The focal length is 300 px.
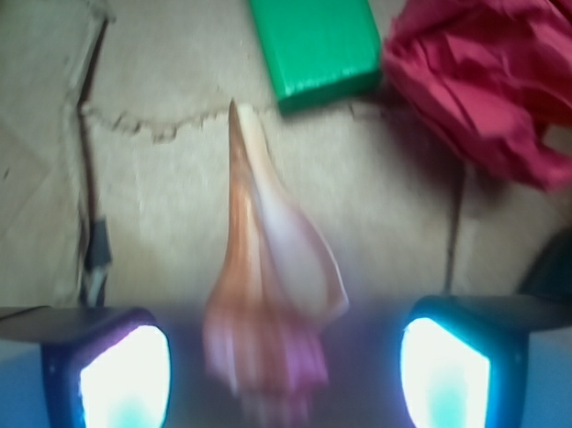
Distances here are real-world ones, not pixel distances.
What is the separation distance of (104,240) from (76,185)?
0.72 inches

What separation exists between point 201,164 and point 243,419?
2.92 inches

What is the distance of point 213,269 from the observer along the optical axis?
8.5 cm

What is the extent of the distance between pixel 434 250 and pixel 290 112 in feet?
0.183

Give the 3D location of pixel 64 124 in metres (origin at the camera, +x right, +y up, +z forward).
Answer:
(-0.066, 0.027, 0.085)

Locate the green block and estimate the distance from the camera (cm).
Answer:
(315, 41), 7.6 cm

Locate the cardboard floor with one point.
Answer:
(167, 198)

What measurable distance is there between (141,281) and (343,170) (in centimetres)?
6.6

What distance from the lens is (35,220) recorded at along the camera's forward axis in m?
0.083

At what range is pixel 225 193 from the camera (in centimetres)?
8.5

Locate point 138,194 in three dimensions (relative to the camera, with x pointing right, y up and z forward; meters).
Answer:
(-0.043, 0.006, 0.085)

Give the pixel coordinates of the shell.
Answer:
(264, 290)

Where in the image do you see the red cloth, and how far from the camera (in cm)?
[490, 79], 5.6 cm

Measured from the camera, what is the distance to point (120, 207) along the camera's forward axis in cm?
8.5

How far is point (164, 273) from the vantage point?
8.4 centimetres

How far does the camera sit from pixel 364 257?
8.5 cm

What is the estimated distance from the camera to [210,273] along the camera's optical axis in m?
0.085

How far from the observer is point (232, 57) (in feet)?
0.287
